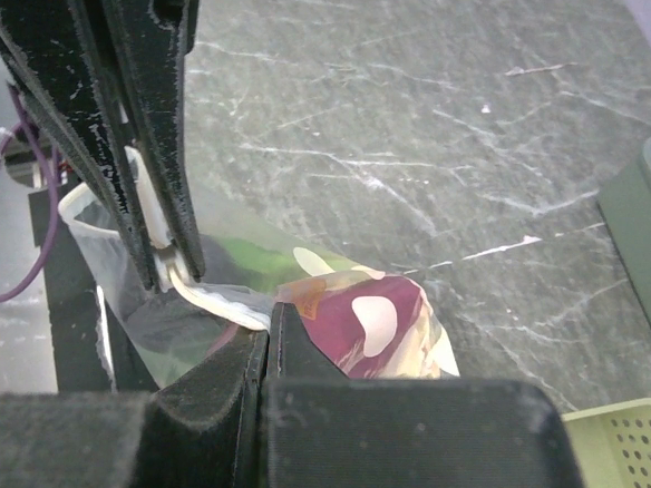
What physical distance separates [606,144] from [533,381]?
32.4 centimetres

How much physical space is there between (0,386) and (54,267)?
0.419 ft

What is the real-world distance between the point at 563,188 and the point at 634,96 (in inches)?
7.30

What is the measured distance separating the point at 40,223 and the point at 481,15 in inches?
24.72

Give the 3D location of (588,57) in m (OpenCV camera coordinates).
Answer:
(0.355, -0.254, 0.679)

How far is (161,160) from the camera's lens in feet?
0.422

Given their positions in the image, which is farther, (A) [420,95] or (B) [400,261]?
(A) [420,95]

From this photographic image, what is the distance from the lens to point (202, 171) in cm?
56.0

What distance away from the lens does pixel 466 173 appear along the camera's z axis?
1.964 feet

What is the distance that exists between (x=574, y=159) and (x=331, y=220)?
32.0 cm

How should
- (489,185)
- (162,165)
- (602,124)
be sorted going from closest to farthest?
(162,165)
(489,185)
(602,124)

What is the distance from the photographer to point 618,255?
586 millimetres

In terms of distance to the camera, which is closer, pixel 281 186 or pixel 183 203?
pixel 183 203

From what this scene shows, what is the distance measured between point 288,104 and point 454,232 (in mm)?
255

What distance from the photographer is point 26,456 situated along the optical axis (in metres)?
0.029

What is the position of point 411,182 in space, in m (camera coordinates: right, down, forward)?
(0.102, -0.074, 0.587)

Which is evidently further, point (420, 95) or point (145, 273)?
point (420, 95)

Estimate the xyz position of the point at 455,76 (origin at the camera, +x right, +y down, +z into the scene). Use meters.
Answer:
(0.168, -0.219, 0.644)

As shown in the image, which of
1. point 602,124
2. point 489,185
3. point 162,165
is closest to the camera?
point 162,165

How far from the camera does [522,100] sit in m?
0.643

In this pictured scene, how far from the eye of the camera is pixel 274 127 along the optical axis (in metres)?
0.590

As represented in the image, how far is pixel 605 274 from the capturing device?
1.890 feet

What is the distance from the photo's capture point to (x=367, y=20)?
2.164ft
